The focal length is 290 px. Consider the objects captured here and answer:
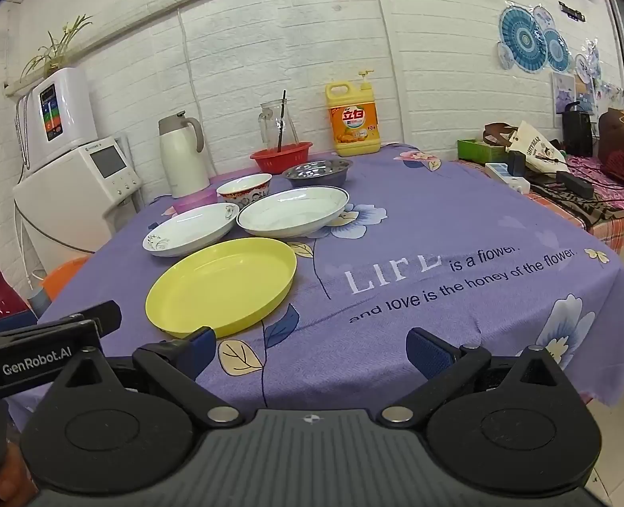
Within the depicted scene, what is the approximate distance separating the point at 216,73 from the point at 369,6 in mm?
557

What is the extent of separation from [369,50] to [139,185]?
0.899m

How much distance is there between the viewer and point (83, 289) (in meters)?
0.397

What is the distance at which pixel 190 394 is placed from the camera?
6.2cm

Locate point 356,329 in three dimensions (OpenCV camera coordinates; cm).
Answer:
(3.6, 6.1, 23.5)

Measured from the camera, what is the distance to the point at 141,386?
74 mm

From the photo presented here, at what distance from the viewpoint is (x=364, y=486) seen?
3.6cm

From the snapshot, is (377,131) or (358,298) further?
(377,131)

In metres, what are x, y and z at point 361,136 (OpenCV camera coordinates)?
(0.147, -0.348, 0.829)

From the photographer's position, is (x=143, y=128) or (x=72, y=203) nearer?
(x=72, y=203)

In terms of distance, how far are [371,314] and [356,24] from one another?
0.956m

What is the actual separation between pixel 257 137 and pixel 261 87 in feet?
0.553

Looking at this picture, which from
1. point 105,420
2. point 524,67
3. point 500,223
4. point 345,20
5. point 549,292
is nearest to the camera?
point 105,420

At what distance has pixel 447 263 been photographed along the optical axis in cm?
28.6

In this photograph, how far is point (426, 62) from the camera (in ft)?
2.703

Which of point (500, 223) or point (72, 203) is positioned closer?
point (500, 223)

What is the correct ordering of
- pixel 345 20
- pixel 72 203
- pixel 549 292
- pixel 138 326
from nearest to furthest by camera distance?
pixel 549 292
pixel 138 326
pixel 72 203
pixel 345 20

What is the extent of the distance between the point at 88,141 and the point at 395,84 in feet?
3.366

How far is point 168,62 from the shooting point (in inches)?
29.42

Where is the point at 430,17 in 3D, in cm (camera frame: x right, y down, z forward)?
(41.9, -83.4, 73.9)

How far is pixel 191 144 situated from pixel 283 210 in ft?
1.627

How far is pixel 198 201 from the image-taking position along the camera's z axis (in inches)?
21.52

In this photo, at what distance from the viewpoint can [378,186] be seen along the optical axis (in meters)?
0.549
